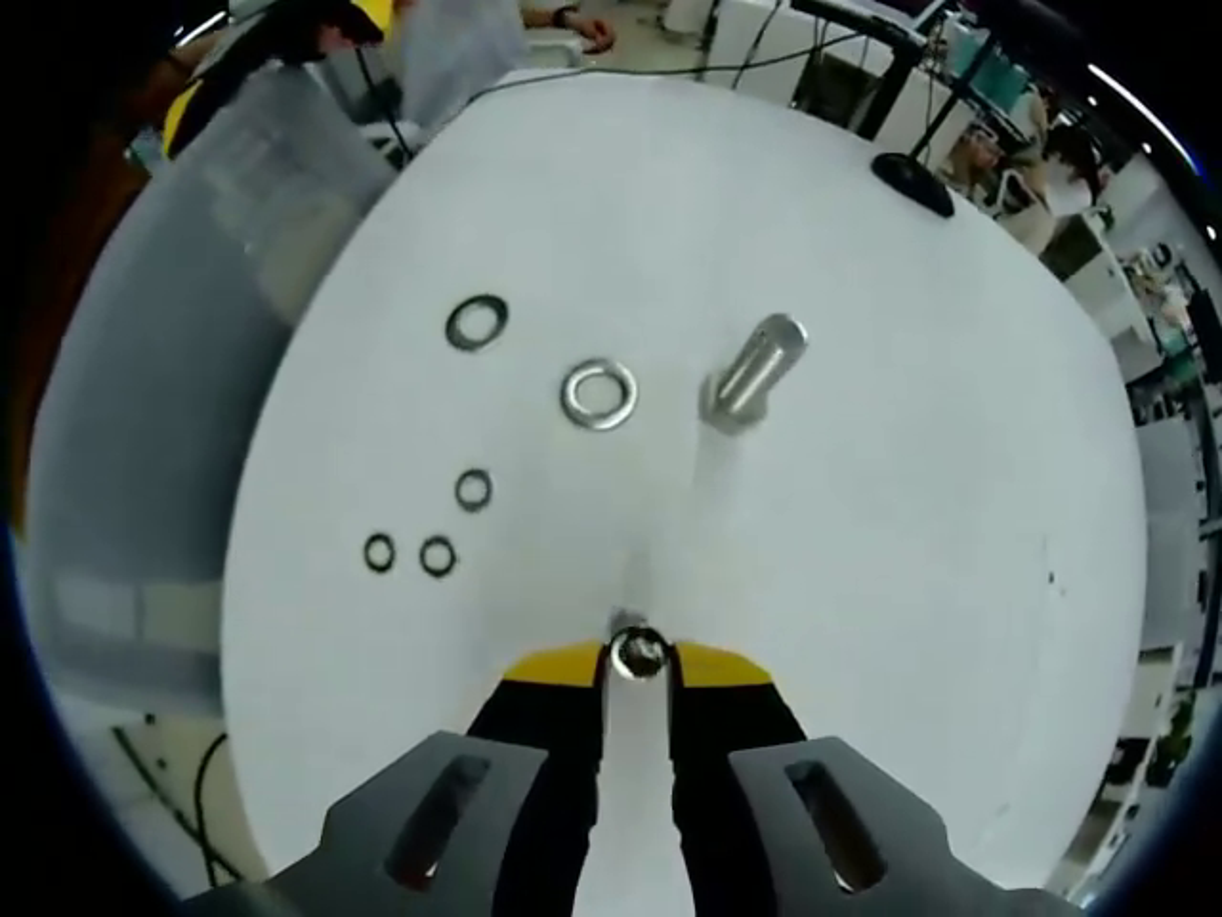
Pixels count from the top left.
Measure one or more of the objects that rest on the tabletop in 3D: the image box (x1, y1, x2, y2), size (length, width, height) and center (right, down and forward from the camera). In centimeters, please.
1. silver metal bolt: [701, 313, 808, 436]; [2.7, 1.9, 6.7]; [5.4, -3.0, 15.3] cm

